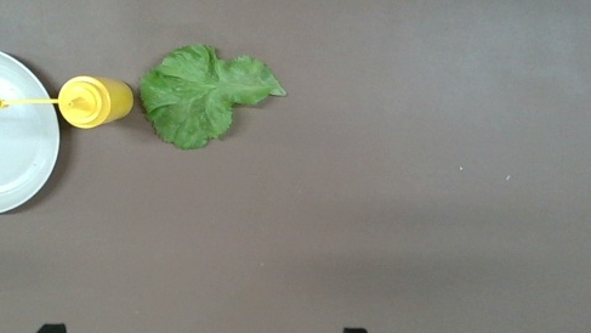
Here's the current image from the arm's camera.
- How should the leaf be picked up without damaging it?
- Gently, with a light grip.
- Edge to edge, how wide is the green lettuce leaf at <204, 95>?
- 0.143 meters.
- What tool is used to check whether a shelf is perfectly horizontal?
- A spirit level.
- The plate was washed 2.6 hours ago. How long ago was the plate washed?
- 2.6 hours ago.
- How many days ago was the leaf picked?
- I can't tell from the photo.
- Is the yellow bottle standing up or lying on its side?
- The yellow bottle is lying on its side.
